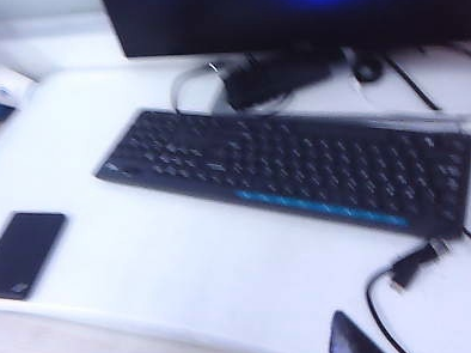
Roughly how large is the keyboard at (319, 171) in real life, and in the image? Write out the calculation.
Real span ~ 42.8 cm
Opposite edges: (114, 148), (467, 188)
Span in the image = sqrt((467 - 114)**2 + (188 - 148)**2) = 355 px
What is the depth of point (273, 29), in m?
0.69
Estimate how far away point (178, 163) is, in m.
0.69
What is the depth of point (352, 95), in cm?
72.9
